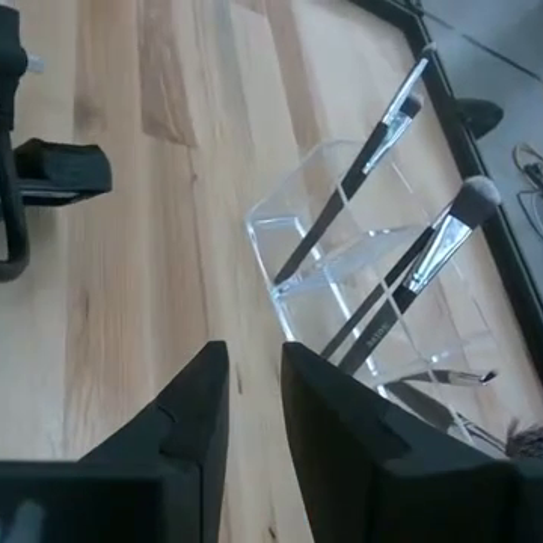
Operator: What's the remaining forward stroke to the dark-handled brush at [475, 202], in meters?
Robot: 0.152
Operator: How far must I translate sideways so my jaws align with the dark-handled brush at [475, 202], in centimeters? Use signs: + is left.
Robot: -12.7
